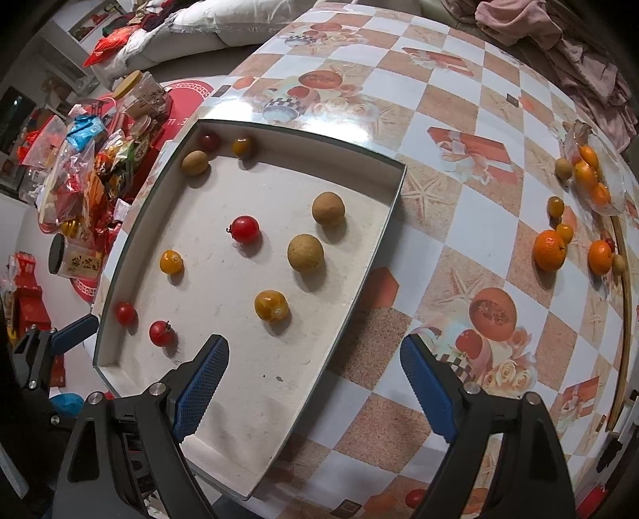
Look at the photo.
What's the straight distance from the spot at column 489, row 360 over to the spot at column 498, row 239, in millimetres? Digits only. 101
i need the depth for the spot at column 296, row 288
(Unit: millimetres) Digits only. 182
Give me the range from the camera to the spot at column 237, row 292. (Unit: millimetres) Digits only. 188
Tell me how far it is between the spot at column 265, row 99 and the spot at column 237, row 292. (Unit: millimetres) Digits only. 217
